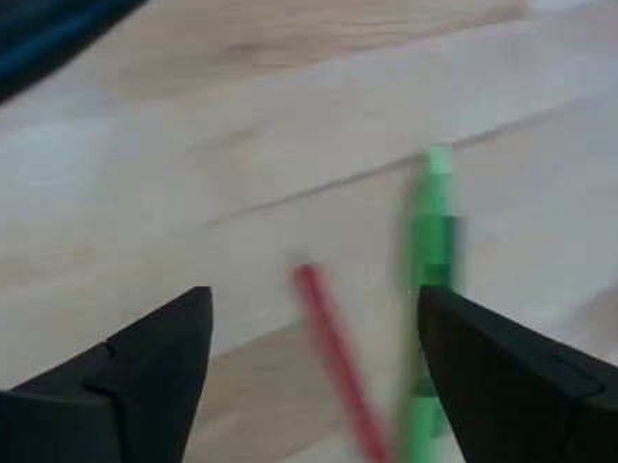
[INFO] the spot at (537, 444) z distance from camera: 6.8 centimetres
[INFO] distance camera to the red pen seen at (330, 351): 16.8 centimetres
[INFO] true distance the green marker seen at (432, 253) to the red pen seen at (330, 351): 5.5 centimetres
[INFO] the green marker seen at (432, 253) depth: 18.1 centimetres
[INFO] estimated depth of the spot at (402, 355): 18.2 centimetres
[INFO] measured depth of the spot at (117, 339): 7.4 centimetres
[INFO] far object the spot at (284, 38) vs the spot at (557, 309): the spot at (557, 309)
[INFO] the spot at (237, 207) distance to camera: 15.4 centimetres
